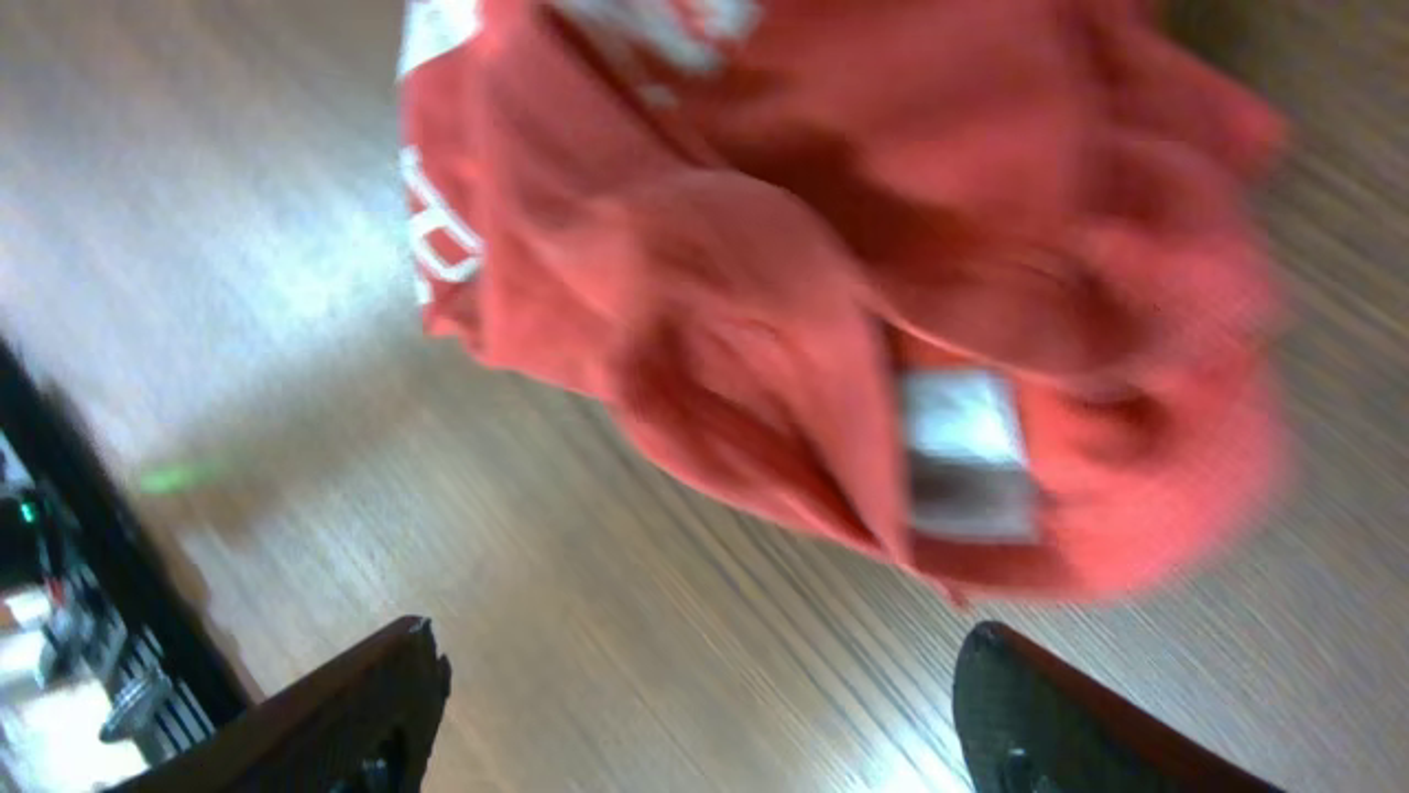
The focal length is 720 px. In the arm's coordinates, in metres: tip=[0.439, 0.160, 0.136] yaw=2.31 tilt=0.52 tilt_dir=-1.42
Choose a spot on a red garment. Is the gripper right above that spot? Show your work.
Red garment: pixel (936, 186)
Going straight down, the gripper lands at: (846, 502)
Error right in the image ~ 0.018 m
Error up in the image ~ 0.067 m
Image right, in the arm's axes = (cos(yaw), sin(yaw)) = (cos(2.31), sin(2.31)) = (-0.674, 0.739)
Image up, in the arm's axes = (-sin(yaw), cos(yaw)) = (-0.739, -0.674)
Move = error right * image right + error up * image up = 0.018 * (-0.674, 0.739) + 0.067 * (-0.739, -0.674) = (-0.062, -0.032) m
Goal = tip + move = (0.439, 0.160) + (-0.062, -0.032) = (0.377, 0.128) m
Length of the move = sqrt((-0.062)**2 + (-0.032)**2) = 0.070 m
Lined up (within 0.02 m)? 0.070 >= 0.02, so no
